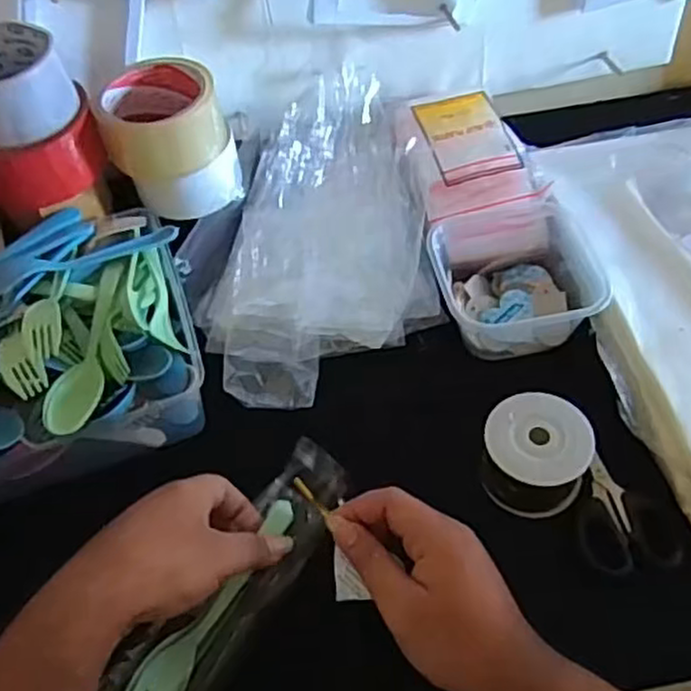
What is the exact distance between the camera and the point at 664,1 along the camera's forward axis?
64.8 centimetres

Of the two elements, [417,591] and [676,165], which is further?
[676,165]

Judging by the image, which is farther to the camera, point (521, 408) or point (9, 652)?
point (521, 408)

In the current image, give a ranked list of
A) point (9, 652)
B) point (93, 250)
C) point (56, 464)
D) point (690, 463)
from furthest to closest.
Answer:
point (93, 250) > point (56, 464) > point (690, 463) > point (9, 652)

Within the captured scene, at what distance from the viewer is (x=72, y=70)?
1.968 ft

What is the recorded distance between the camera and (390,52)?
25.42 inches

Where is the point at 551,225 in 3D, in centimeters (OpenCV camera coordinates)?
(17.1, -10.0, 59.9)

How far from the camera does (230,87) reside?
643 millimetres

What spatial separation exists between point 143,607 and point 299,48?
1.585 ft

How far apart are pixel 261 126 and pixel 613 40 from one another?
1.107ft

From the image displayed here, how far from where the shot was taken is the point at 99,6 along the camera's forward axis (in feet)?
1.874

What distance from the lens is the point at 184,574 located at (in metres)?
0.374

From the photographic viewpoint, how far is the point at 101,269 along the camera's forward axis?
1.824 ft

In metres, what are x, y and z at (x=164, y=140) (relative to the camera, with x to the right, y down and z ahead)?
(-0.140, -0.158, 0.554)

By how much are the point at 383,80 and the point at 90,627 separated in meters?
0.519

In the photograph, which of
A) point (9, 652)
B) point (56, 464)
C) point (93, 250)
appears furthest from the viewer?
point (93, 250)

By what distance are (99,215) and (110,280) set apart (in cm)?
9.0

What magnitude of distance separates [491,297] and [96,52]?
384mm

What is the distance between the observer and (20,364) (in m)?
0.470

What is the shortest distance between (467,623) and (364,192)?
37.4cm

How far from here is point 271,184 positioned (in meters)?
0.626

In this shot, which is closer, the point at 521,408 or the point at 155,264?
the point at 521,408

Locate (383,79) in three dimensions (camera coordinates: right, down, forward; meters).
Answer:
(0.034, -0.243, 0.658)
